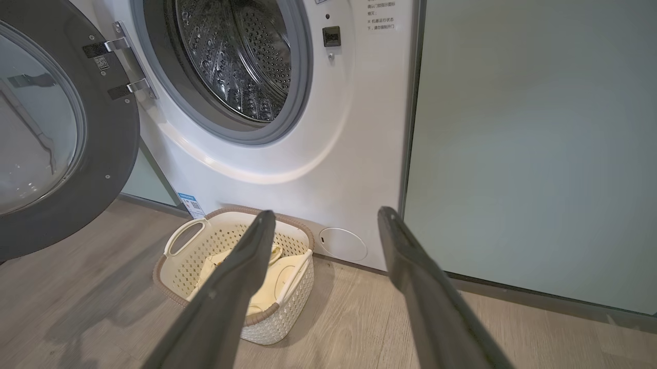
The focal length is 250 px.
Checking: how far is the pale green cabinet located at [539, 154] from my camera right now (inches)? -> 11.5 in
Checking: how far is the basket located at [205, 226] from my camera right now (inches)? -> 22.8 in
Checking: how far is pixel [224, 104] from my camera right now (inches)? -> 20.7 in
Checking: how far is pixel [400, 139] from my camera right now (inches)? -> 13.6 in
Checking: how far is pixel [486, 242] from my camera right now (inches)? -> 15.8 in
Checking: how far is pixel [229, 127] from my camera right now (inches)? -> 19.3 in
